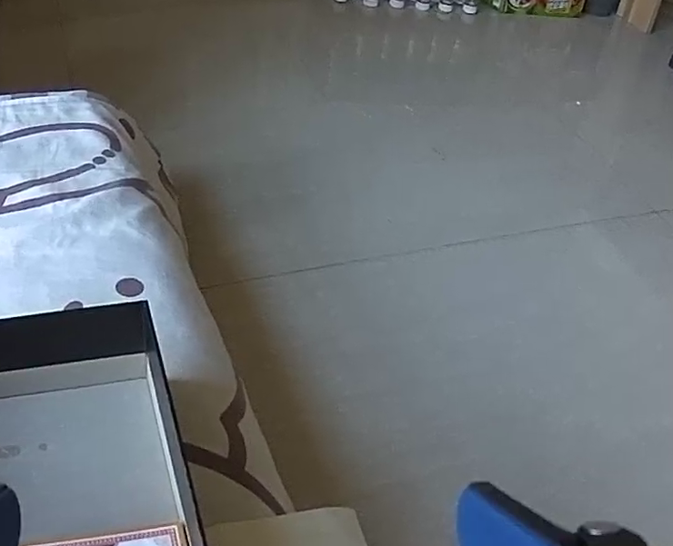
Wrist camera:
What's the additional depth of pixel <125, 341> compared with pixel <46, 500>? In mm, please.
57
How far is pixel <124, 340> from where the picture was taken? In mm, please.
371
Pixel <39, 438> is how far from the camera? In mm, please.
342
How far is pixel <124, 340> to pixel <125, 341>? In mm, please.
1
So how far is pixel <46, 500> from pixel <39, 438>? In mm, please.
41
